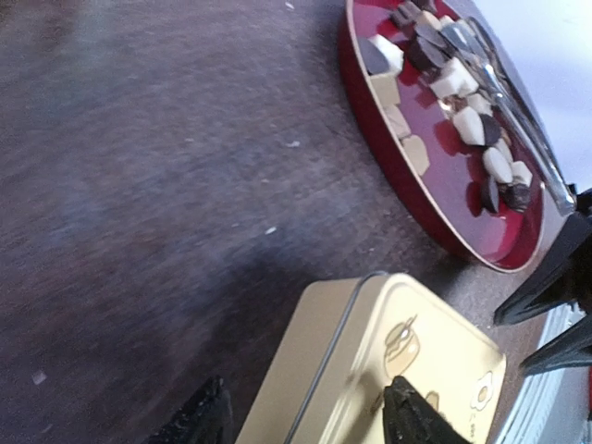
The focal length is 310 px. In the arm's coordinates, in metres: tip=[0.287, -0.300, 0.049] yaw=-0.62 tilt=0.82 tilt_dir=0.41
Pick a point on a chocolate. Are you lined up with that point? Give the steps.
Chocolate: pixel (375, 60)
Going straight down, the gripper lands at: (307, 392)
Gap right in the picture ~ 0.054 m
Gap up in the picture ~ 0.175 m
Picture right, in the arm's axes = (cos(yaw), sin(yaw)) = (cos(-0.62), sin(-0.62)) = (0.814, -0.581)
Picture up, in the arm's axes = (-sin(yaw), cos(yaw)) = (0.581, 0.814)
Move = gap right * picture right + gap up * picture up = 0.054 * (0.814, -0.581) + 0.175 * (0.581, 0.814) = (0.146, 0.111) m
New position = tip + move = (0.287, -0.300) + (0.146, 0.111) = (0.433, -0.189) m
Distance to move = sqrt(0.146**2 + 0.111**2) = 0.183 m
Lined up (within 0.02 m)? 0.183 >= 0.02, so no
